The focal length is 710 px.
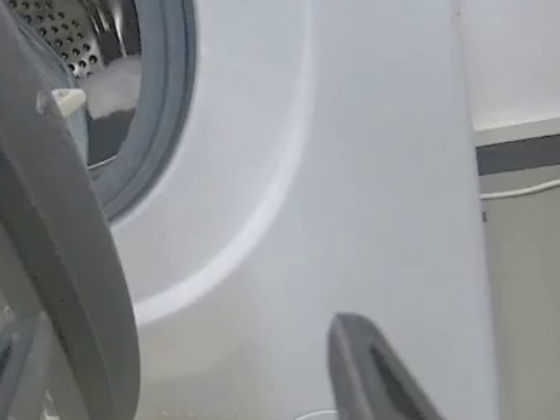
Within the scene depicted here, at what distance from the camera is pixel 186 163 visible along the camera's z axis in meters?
0.45

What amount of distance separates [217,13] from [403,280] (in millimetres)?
194

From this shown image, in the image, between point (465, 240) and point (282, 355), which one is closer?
point (465, 240)

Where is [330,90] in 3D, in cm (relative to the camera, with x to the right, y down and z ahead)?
(2.4, -6.2, 38.7)

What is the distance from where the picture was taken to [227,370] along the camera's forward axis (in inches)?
20.48

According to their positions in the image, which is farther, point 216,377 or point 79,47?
point 79,47

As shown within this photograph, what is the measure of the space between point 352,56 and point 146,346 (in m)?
0.27

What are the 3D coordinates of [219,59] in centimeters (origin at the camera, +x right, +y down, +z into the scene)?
(-3.6, -8.5, 40.8)

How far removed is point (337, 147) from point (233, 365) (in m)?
0.20

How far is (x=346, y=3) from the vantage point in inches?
14.24

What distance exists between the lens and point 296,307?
474mm

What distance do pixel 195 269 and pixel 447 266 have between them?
16.6 centimetres

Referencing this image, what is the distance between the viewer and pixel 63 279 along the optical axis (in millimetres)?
185

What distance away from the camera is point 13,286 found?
184 mm

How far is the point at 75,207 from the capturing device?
189 millimetres

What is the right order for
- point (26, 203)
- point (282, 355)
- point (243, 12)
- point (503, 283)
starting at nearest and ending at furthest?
point (26, 203), point (243, 12), point (282, 355), point (503, 283)

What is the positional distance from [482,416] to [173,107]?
0.991 feet

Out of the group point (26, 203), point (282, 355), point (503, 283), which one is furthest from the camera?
point (503, 283)

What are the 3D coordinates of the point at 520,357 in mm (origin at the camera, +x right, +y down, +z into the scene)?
(236, 148, 729)

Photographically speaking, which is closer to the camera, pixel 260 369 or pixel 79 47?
pixel 260 369

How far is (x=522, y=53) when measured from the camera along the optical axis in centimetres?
91.9

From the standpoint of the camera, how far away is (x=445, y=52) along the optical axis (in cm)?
36.9

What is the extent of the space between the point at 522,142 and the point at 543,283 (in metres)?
0.23
